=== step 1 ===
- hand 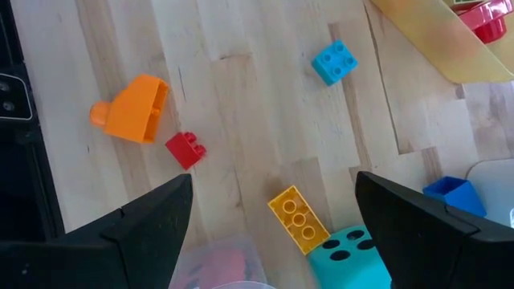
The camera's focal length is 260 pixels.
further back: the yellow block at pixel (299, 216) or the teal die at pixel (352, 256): The yellow block
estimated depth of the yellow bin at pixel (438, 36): 24.9 centimetres
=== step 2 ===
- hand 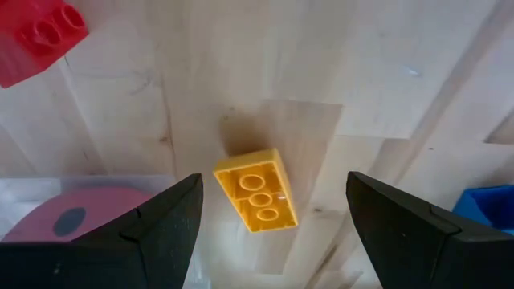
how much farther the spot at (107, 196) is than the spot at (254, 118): 2.2 centimetres
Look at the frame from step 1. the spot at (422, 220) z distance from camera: 7.0 centimetres
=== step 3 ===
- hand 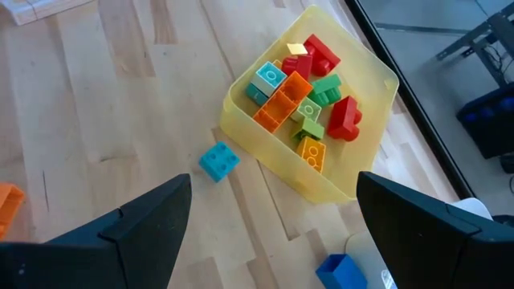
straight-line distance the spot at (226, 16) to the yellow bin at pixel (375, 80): 26.5 centimetres
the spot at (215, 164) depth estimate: 28.2 centimetres
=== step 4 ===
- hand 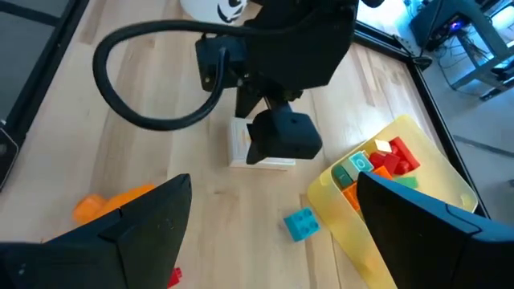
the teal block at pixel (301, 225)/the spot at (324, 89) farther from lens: The spot at (324, 89)
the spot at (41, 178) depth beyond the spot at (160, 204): 17.4 centimetres
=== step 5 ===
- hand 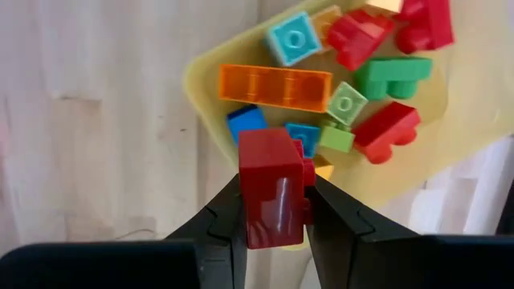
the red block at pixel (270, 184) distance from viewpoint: 8.2 centimetres
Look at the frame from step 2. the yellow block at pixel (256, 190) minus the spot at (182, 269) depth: 6.2 centimetres
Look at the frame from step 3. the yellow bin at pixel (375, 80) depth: 43.4 centimetres
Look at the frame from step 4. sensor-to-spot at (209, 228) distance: 29.5 centimetres
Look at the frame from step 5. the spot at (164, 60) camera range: 24.2 centimetres
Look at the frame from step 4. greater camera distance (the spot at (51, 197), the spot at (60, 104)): The spot at (60, 104)
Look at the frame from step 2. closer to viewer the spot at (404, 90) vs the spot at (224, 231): The spot at (404, 90)
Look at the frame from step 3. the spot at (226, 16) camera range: 40.8 centimetres
